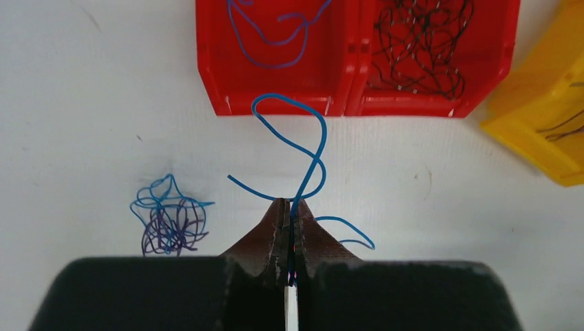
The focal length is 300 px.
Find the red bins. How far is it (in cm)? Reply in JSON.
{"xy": [220, 89], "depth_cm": 25.7}
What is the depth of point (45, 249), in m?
0.353
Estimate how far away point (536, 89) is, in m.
0.258
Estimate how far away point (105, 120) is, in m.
0.316
